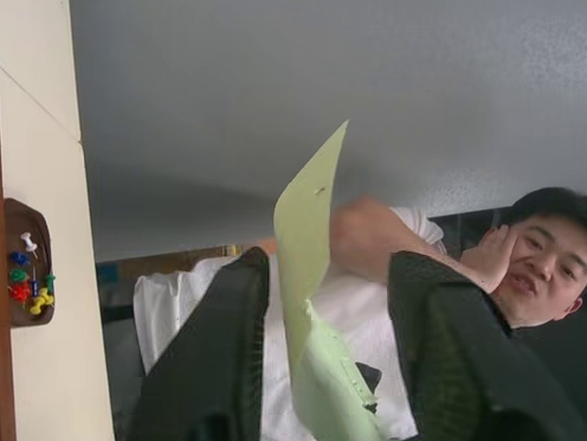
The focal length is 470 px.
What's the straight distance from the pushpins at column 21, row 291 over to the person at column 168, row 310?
The pushpins at column 21, row 291 and the person at column 168, row 310 sit about 0.461 m from each other.
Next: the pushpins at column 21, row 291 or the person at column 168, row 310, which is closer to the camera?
Measured from the camera, the closer of the pushpins at column 21, row 291 and the person at column 168, row 310 is the pushpins.
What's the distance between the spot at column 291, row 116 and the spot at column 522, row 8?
The distance separating the spot at column 291, row 116 and the spot at column 522, row 8 is roughly 0.451 m.
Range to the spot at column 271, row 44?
The distance from the camera to the spot at column 271, row 44 is 0.792 m.
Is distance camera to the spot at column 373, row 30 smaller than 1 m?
yes
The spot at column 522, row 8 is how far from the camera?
Relative to the camera, the spot at column 522, row 8 sits at a depth of 0.831 m.
